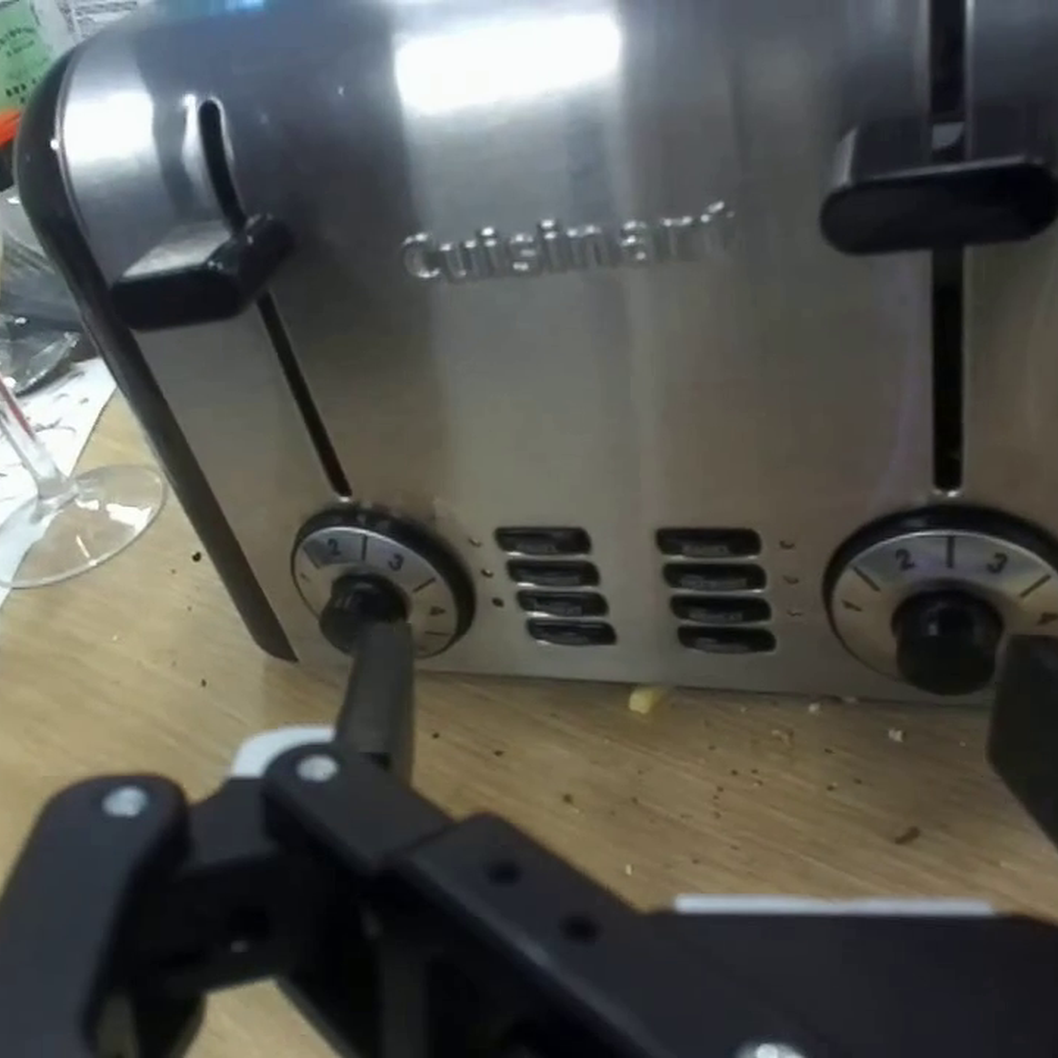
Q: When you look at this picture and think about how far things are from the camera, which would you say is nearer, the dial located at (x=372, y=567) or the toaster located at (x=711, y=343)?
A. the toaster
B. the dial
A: A.
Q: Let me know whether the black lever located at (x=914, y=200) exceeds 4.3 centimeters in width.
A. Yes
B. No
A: B.
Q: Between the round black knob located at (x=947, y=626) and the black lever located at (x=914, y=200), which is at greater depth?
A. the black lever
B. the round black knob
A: B.
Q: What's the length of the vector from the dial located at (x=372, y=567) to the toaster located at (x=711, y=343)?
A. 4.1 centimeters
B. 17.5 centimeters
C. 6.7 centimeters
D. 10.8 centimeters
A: D.
